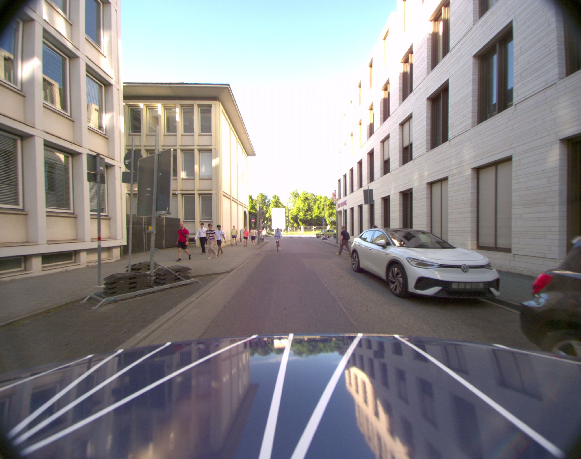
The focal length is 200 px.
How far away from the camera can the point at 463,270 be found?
3.84 m

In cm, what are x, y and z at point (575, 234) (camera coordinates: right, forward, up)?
(697, 501, -6)

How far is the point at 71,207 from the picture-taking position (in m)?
6.83

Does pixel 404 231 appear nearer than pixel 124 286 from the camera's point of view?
No

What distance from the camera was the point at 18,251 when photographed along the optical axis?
207 inches

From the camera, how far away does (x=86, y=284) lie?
5.75m

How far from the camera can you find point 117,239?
835 centimetres

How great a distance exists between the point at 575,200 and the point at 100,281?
12884mm

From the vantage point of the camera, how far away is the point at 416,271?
4215 millimetres

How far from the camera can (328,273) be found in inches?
303

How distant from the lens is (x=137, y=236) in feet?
35.2

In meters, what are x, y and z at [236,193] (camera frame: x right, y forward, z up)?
(-5.56, 20.39, 3.77)

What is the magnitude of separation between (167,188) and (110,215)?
18.4 ft

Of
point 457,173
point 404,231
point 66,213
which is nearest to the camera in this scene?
point 66,213

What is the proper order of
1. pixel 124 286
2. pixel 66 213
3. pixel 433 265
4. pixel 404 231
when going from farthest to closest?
pixel 404 231, pixel 66 213, pixel 124 286, pixel 433 265

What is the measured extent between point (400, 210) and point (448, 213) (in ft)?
11.6

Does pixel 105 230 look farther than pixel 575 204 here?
Yes

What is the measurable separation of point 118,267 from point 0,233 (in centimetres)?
330

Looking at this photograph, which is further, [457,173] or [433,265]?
[457,173]

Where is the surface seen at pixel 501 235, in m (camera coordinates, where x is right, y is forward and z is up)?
(6.89, 6.70, -0.13)

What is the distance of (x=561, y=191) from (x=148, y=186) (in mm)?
10316

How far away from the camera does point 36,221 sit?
566 cm

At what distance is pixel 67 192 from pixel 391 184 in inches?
606
